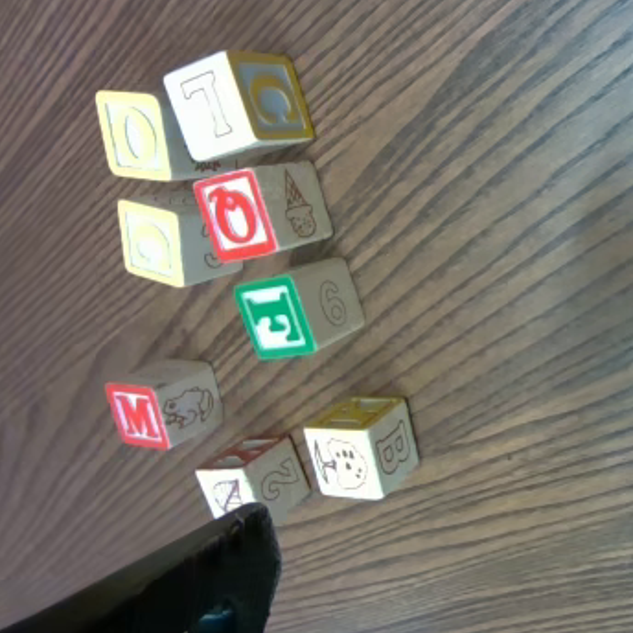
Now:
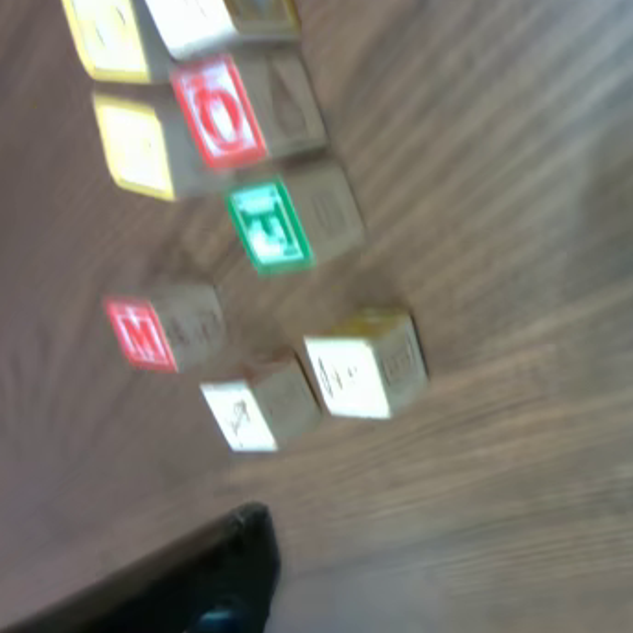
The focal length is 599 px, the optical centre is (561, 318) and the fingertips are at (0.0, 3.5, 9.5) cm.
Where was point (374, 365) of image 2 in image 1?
[368, 446]
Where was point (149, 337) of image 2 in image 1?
[145, 415]
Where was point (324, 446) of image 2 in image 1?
[312, 523]
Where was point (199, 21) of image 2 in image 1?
[225, 137]
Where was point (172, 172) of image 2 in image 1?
[183, 261]
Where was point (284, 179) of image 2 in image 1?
[292, 273]
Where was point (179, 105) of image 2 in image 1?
[196, 203]
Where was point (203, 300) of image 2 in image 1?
[199, 378]
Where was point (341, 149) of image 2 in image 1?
[346, 246]
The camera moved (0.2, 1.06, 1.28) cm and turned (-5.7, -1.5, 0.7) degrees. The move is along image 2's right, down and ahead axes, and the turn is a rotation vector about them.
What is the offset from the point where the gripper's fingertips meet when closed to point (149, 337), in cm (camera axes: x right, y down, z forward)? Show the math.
Match in image 1: (145, 415)
Lens distortion: small
Corrected for the turn = (145, 415) rotated by (5.7, 1.5, -0.7) degrees = (173, 358)
Shift in x = 173 - 149 = 24 px
Pixels from centre = 173 - 561 = -388 px
Depth = (focal length * move right - pixels from centre * move ahead) / shift = (599 * 0.2 - (-388) * 1.28) / 24 = (119.8 - (-496.64)) / 24 = 616.44 / 24 = 25.7 cm
Right of the camera: about -17.9 cm
Down from the camera: about 0.8 cm
From the fingertips = (right, down, depth) - fingertips = (-17.9, 0.8, 25.7) - (0.0, 3.5, 9.5) = (-17.9, -2.7, 16.2) cm
Between the fingers? no
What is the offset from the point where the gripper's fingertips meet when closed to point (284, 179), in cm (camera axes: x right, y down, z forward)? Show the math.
Match in image 1: (292, 273)
Lens distortion: small
Corrected for the turn = (292, 273) rotated by (5.7, 1.5, -0.7) degrees = (307, 217)
Shift in y = 217 - 179 = 38 px
Pixels from centre = 217 - 318 = -101 px
Depth = (focal length * move down - pixels from centre * move ahead) / shift = (599 * 1.06 - (-101) * 1.28) / 38 = (634.94 - (-129.28)) / 38 = 764.22 / 38 = 20.1 cm
Right of the camera = (x - centre x) * depth / focal length = (284 - 561) * 20.1 / 599 = -9.3 cm
Down from the camera = (y - centre y) * depth / focal length = (179 - 318) * 20.1 / 599 = -4.7 cm
From the fingertips = (right, down, depth) - fingertips = (-9.3, -4.7, 20.1) - (0.0, 3.5, 9.5) = (-9.3, -8.2, 10.6) cm
Between the fingers? no
